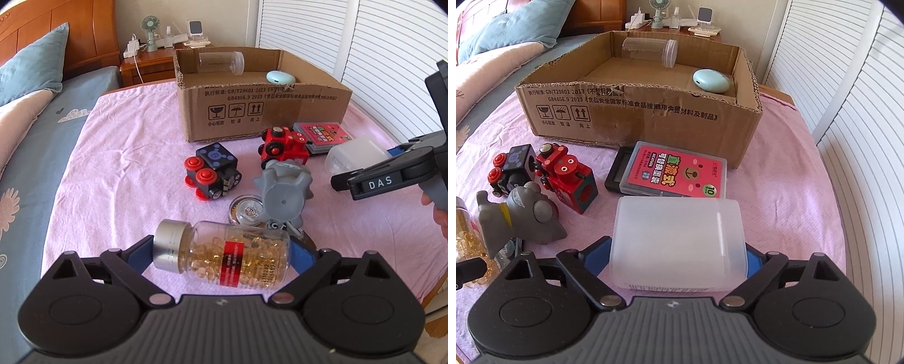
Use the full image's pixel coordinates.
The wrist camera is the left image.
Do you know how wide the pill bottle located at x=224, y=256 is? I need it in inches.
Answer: Approximately 1.5 in.
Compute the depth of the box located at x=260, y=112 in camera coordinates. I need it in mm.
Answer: Approximately 244 mm.
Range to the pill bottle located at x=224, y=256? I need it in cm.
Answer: Approximately 11.7 cm.
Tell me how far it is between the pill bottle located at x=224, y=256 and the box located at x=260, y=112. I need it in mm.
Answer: Approximately 191 mm.
